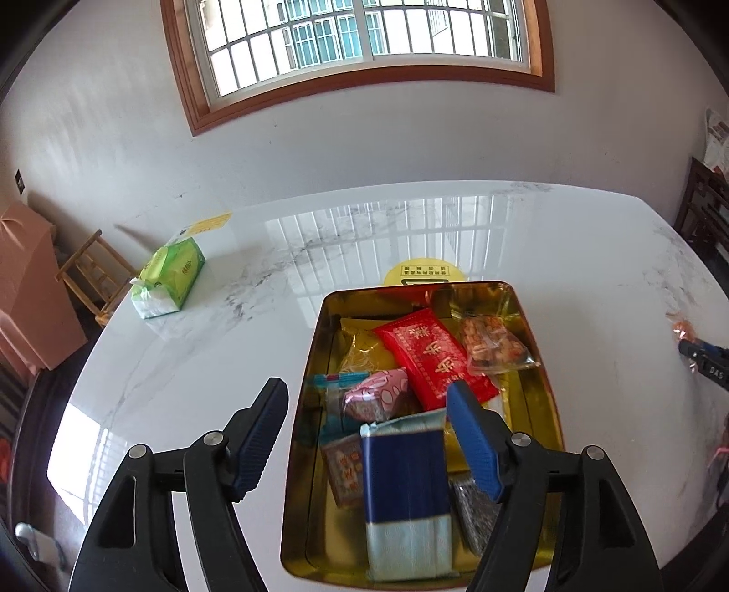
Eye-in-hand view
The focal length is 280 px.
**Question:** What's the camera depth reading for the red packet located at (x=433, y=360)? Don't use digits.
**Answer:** Twenty-one centimetres.

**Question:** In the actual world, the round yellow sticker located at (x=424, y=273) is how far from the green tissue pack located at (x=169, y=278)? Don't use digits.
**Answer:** Thirty-seven centimetres.

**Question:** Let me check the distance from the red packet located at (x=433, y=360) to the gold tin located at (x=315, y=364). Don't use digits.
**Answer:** Nine centimetres.

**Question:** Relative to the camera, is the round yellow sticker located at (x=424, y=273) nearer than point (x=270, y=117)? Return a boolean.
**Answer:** True

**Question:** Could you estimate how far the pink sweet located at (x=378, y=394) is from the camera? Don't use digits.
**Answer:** Eighteen centimetres.

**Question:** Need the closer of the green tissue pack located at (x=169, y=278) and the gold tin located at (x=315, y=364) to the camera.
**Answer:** The gold tin.

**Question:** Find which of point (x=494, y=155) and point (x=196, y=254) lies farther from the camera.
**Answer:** Point (x=494, y=155).

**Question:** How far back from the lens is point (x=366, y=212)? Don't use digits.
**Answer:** Forty-seven centimetres.

